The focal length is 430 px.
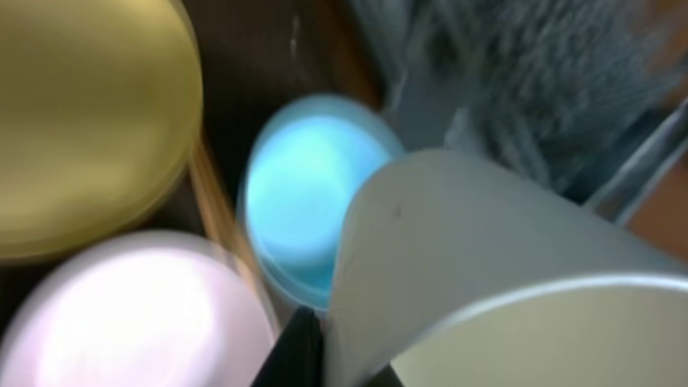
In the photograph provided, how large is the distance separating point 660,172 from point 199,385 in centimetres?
45.9

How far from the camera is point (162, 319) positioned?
232 mm

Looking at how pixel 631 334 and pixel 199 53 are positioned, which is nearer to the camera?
pixel 631 334

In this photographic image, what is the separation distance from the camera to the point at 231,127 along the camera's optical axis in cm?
28.5

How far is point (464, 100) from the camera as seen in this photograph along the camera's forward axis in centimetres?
30.7

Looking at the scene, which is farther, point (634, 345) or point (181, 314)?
point (181, 314)

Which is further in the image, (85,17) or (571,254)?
(85,17)

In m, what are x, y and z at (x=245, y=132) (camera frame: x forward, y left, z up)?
(0.291, 0.068, 0.042)

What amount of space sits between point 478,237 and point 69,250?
0.721 ft

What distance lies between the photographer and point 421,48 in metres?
0.309

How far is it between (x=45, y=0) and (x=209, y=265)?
178mm

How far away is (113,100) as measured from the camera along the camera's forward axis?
0.804 feet

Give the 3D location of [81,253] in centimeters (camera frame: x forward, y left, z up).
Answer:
(22.1, 14.0, -3.2)

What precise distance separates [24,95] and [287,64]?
0.558 ft

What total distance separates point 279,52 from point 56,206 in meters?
0.182

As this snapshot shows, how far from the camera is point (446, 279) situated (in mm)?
72

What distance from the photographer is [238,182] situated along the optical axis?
282 millimetres

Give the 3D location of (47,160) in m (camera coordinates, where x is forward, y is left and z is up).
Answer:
(0.220, 0.159, 0.018)

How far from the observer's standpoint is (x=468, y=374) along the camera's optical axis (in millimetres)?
130

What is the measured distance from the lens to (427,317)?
66 millimetres

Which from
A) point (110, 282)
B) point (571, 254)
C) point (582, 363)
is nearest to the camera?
point (571, 254)

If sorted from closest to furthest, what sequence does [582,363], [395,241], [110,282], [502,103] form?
[395,241] < [582,363] < [110,282] < [502,103]
